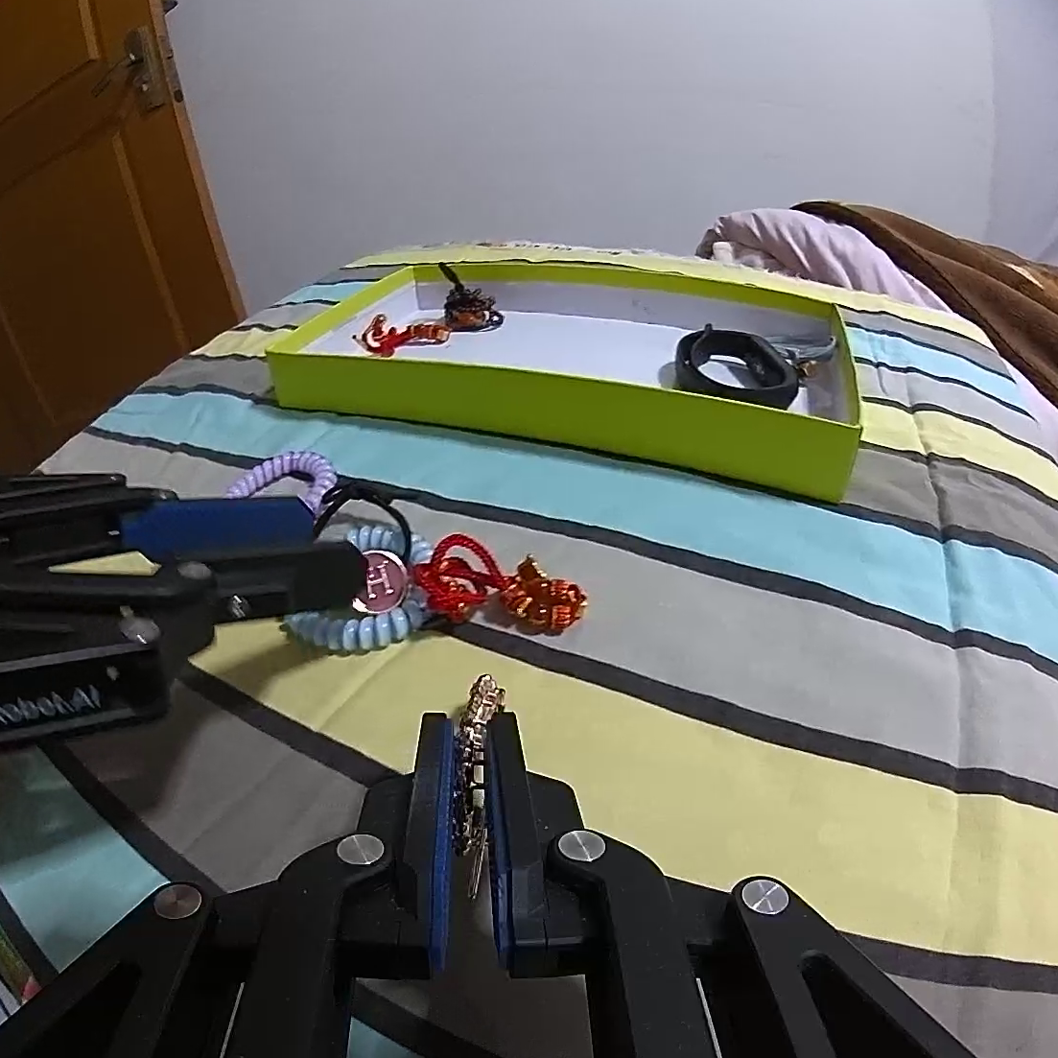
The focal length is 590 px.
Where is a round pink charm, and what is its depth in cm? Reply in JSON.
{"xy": [388, 582], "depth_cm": 18.1}
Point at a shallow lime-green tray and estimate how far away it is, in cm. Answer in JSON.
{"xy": [751, 443], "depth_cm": 19.0}
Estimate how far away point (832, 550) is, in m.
0.173
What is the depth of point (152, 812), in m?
0.141
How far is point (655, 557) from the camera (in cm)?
18.4
